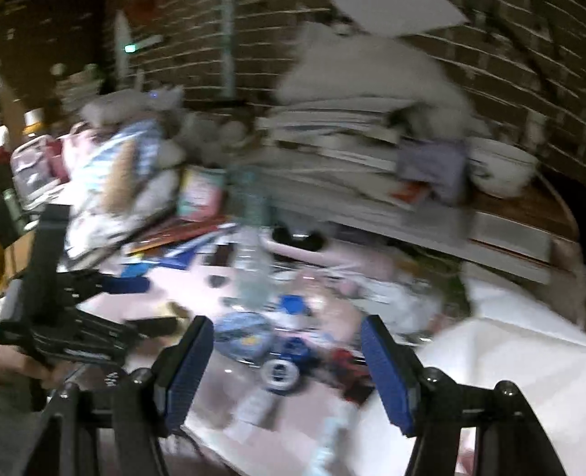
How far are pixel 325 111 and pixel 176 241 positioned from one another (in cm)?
31.9

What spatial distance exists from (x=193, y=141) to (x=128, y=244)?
258mm

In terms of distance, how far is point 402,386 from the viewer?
2.83 inches

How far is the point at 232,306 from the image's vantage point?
341mm

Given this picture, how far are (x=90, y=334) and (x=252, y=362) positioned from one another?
161 mm

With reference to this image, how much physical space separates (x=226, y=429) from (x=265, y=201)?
32.2 cm

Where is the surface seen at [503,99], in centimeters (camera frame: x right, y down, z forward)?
(45.7, -30.5, 41.7)

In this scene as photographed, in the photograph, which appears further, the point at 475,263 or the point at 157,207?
the point at 157,207

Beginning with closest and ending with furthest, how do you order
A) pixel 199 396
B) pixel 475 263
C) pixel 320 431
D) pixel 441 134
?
pixel 320 431
pixel 199 396
pixel 475 263
pixel 441 134

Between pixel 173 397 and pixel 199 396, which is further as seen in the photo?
pixel 199 396

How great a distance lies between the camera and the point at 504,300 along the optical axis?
0.172 meters

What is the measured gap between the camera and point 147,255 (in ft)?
1.309

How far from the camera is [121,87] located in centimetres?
111.6

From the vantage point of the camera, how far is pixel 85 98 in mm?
932

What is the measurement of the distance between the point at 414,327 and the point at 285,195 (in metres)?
0.269

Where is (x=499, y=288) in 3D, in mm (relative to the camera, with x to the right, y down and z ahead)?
(190, 45, 201)

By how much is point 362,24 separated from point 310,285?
0.606 meters

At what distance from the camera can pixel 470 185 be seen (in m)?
0.339

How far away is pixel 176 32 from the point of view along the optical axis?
78.0 cm

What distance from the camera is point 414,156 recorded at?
1.170ft

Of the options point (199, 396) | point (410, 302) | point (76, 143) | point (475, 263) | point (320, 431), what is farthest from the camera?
point (76, 143)

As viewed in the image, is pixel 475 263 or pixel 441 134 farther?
pixel 441 134

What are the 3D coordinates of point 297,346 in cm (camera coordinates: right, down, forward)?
(0.5, 11.1, 27.0)
